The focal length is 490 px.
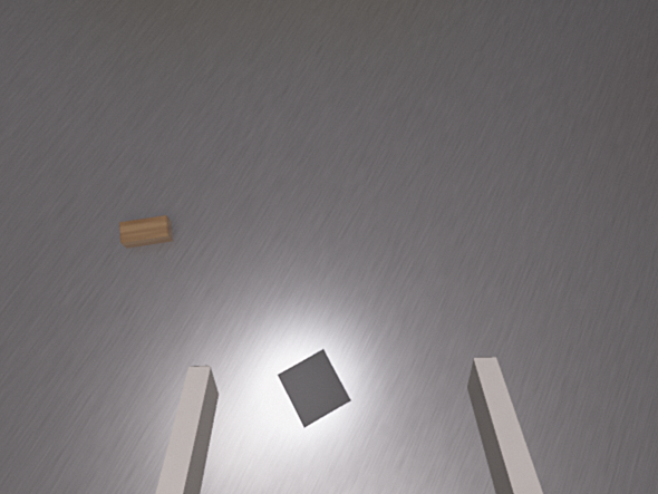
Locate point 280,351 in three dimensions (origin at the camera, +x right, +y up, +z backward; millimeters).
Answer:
(-36, -78, -366)

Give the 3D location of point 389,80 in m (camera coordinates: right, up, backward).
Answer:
(0.055, 0.150, -0.439)

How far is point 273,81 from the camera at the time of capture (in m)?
0.431

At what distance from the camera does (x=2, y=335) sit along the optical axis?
356 mm

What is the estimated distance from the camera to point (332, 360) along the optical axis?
0.366 meters

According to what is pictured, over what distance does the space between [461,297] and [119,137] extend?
0.310 meters

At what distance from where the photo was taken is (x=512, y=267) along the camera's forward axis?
0.397 meters

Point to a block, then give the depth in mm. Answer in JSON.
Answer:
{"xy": [313, 388], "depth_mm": 330}

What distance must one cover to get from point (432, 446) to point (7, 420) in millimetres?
300

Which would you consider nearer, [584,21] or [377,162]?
[377,162]

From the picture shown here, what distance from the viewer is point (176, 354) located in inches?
14.19

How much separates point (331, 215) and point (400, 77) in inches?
5.87

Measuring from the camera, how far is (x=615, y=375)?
1.237ft

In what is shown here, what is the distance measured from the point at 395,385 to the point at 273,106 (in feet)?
0.830

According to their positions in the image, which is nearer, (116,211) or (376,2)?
(116,211)

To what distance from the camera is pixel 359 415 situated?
0.357 meters

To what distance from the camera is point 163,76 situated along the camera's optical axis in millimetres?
426

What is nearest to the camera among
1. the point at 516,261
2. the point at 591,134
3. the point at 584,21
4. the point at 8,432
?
the point at 8,432
